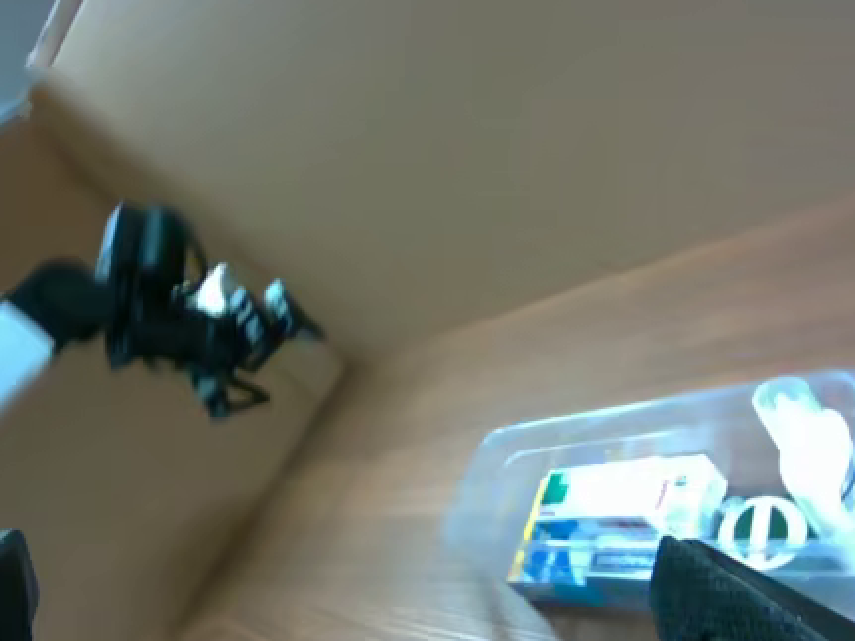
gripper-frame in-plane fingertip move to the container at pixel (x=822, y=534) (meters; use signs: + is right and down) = (0.27, 0.20)
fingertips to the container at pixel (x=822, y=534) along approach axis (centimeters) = 22
